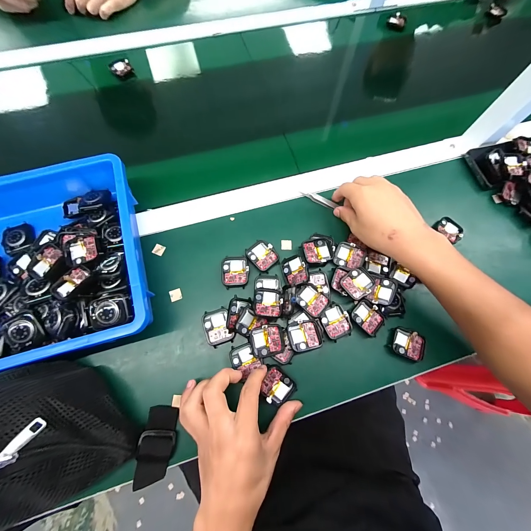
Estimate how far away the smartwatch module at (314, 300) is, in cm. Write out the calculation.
Edges: (297, 289), (324, 310)
Actual size ~ 4.6 cm
Size in the image = sqrt((324 - 297)**2 + (310 - 289)**2) = 34 px
Focal length ~ 240 px
Depth = focal length * actual size / size in the image = 240 * 4.6 / 34 = 32.5 cm
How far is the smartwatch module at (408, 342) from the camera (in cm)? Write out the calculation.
Edges: (392, 340), (425, 348)
Actual size ~ 4.5 cm
Size in the image = sqrt((425 - 392)**2 + (348 - 340)**2) = 34 px
Depth = focal length * actual size / size in the image = 240 * 4.5 / 34 = 31.8 cm
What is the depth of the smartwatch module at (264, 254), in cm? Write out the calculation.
Edges: (254, 243), (272, 266)
Actual size ~ 4.3 cm
Size in the image = sqrt((272 - 254)**2 + (266 - 243)**2) = 29 px
Depth = focal length * actual size / size in the image = 240 * 4.3 / 29 = 35.6 cm
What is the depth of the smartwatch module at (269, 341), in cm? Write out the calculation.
Edges: (249, 341), (284, 341)
Actual size ~ 4.4 cm
Size in the image = 284 - 249 = 35 px
Depth = focal length * actual size / size in the image = 240 * 4.4 / 35 = 30.2 cm
